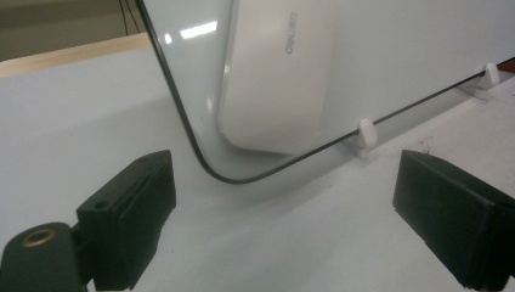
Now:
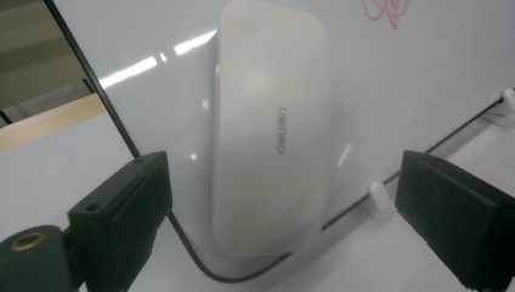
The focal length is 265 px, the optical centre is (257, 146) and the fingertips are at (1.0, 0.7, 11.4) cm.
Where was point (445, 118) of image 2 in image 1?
[431, 77]
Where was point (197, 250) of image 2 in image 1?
[201, 146]
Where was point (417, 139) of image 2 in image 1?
[404, 90]
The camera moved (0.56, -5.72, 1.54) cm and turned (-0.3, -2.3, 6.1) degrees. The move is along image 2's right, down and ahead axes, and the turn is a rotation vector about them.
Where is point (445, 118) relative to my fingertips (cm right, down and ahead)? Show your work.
In image 1: (431, 77)
Lens distortion: small
Without the rotation = (431, 77) rotated by (0.3, 2.3, -6.1) degrees = (438, 54)
Disparity in y = 54 - 118 = -64 px
Pixels from centre = 54 - 146 = -92 px
Depth = (focal length * move down - pixels from centre * move ahead) / disparity = (265 * (-5.72) - (-92) * 1.54) / (-64) = (-1515.8 - (-141.68)) / (-64) = -1374.12 / (-64) = 21.5 cm
Right of the camera ~ 15.4 cm
Down from the camera ~ -2.3 cm
Offset = (right, down, depth) - fingertips = (15.4, -2.3, 21.5) - (1.0, 0.7, 11.4) = (14.4, -3.0, 10.1) cm
Between the fingers? no
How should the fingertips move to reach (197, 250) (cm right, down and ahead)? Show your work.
In image 1: (201, 146)
Lens distortion: small
Without the rotation = (201, 146) rotated by (0.3, 2.3, -6.1) degrees = (212, 150)
Disparity in y = 150 - 250 = -100 px
Pixels from centre = 150 - 146 = 4 px
Depth = (focal length * move down - pixels from centre * move ahead) / disparity = (265 * (-5.72) - 4 * 1.54) / (-100) = (-1515.8 - 6.16) / (-100) = -1521.96 / (-100) = 15.2 cm
Right of the camera = (x - centre x) * depth / focal length = (197 - 257) * 15.2 / 265 = -3.4 cm
Down from the camera = (y - centre y) * depth / focal length = (250 - 146) * 15.2 / 265 = 6.0 cm
Offset = (right, down, depth) - fingertips = (-3.4, 6.0, 15.2) - (1.0, 0.7, 11.4) = (-4.4, 5.3, 3.8) cm
Between the fingers? no
